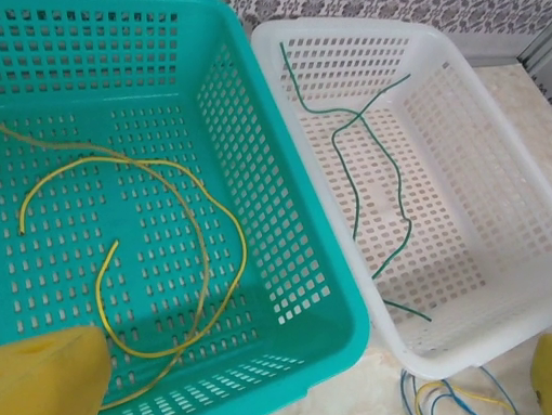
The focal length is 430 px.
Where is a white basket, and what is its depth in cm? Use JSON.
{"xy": [496, 262], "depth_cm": 48.3}
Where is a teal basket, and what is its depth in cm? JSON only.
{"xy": [141, 73], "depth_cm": 41.9}
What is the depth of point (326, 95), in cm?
51.1
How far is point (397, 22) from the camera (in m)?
0.490
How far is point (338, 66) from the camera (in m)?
0.488
